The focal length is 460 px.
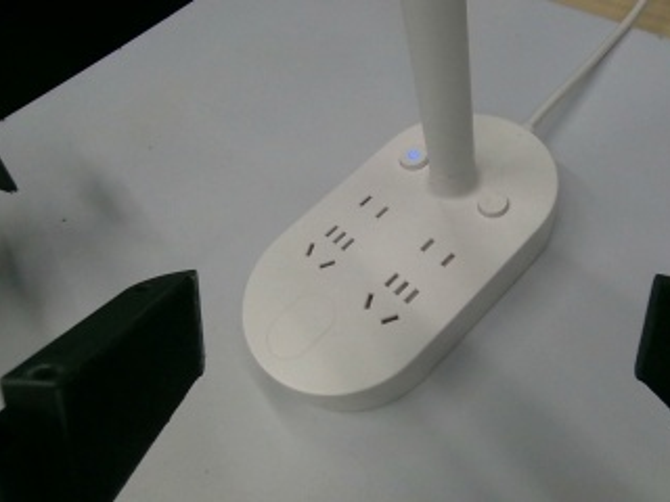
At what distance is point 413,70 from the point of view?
170 millimetres

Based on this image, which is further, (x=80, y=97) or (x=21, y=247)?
(x=80, y=97)

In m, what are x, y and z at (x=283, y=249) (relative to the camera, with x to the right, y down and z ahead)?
(-0.026, -0.001, 0.237)

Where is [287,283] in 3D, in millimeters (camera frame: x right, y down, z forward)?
(-22, 16, 225)

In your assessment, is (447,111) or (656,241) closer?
(447,111)

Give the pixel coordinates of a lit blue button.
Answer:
(413, 157)

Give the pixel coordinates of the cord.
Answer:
[587,67]

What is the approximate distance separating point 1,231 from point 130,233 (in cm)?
12.3

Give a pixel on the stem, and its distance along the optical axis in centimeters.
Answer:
(442,95), 17.3 centimeters

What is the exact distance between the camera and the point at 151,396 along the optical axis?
0.256ft

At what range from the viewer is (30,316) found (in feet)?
1.017

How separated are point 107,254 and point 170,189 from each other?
0.061 metres

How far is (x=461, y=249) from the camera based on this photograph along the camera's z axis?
20.6 cm

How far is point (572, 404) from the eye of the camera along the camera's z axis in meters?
0.185

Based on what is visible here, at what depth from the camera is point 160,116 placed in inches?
15.39

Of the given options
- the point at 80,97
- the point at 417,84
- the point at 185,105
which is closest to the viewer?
the point at 417,84

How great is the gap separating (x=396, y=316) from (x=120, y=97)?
14.15 inches

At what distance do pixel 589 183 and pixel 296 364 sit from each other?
182mm

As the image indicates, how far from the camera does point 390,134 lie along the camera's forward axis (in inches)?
11.81

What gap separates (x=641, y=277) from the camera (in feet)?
0.667
